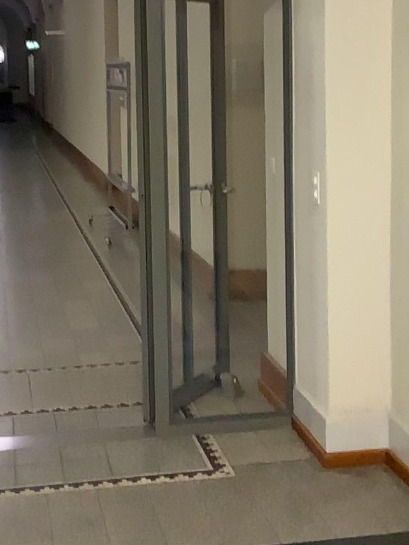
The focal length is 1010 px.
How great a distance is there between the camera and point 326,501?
4098mm

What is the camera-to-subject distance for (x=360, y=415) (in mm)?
4468

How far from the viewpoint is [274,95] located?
4.60 meters

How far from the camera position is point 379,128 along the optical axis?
14.0 ft

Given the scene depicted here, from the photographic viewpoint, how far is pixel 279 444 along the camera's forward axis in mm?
4695

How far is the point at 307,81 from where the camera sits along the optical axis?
4.21 meters

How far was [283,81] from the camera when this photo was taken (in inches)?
177

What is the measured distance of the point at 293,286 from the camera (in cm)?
450

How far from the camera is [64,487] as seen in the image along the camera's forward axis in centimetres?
423
